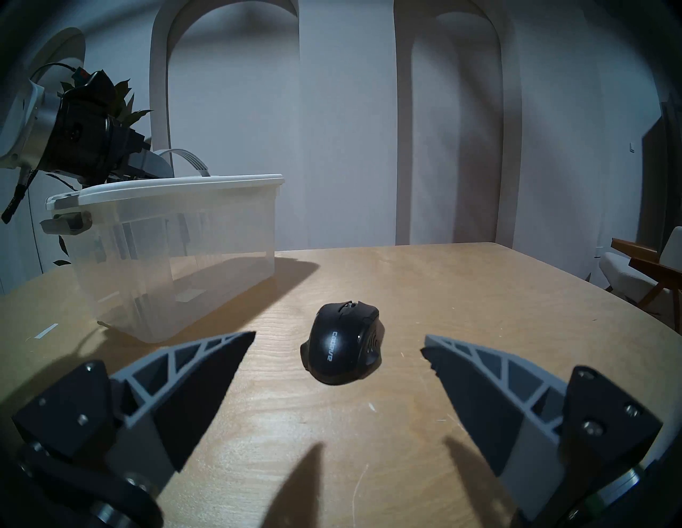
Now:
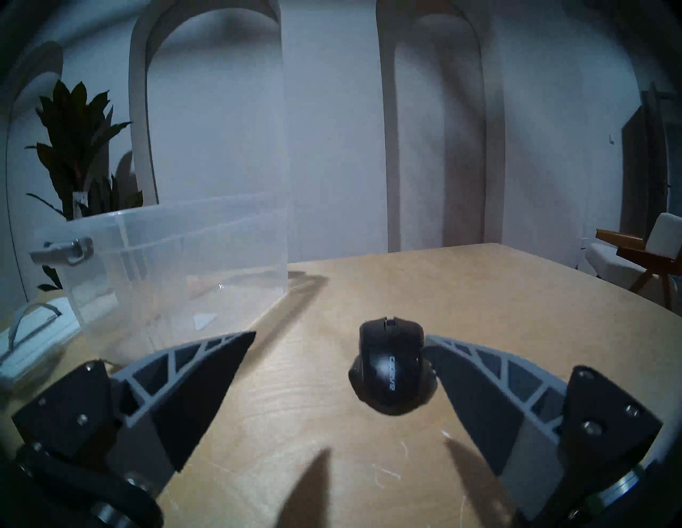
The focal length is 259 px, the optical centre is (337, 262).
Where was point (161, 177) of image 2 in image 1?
[178, 163]
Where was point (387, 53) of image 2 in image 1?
[405, 49]
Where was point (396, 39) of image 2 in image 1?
[414, 36]
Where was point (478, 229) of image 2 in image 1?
[490, 230]
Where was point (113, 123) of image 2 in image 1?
[134, 110]
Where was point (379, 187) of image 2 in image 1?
[389, 182]
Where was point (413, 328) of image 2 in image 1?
[369, 310]
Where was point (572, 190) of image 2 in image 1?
[587, 197]
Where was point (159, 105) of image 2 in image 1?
[179, 94]
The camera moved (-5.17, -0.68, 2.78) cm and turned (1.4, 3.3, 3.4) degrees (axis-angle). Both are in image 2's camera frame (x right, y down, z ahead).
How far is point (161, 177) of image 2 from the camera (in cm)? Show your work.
Same point in image 1: (178, 163)
Lens distortion: too large to triangulate
Depth ~ 138.2 cm
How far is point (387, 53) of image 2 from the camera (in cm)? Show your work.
Same point in image 1: (405, 49)
Lens distortion: too large to triangulate
Depth ~ 144.5 cm
